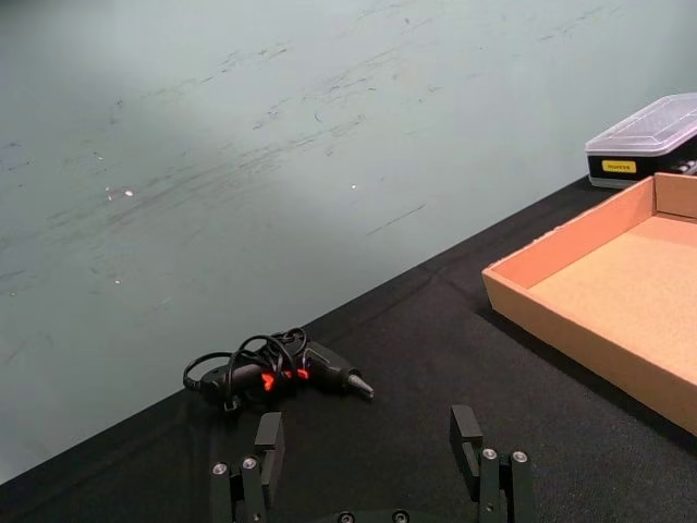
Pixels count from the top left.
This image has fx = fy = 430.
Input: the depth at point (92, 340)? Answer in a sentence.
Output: It's 67.0 cm away.
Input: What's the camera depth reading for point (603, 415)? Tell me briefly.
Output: 24.8 cm.
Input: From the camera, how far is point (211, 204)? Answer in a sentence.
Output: I'd say 66.4 cm.
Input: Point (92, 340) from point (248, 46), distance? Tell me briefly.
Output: About 51.0 cm apart.
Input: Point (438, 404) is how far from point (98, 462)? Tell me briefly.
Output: About 30.9 cm, straight-line.
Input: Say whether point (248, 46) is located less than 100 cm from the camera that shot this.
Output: Yes
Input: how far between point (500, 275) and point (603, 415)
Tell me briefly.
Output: Looks like 13.8 cm.
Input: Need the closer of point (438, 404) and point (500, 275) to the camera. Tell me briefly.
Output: Point (438, 404), by the look of it.
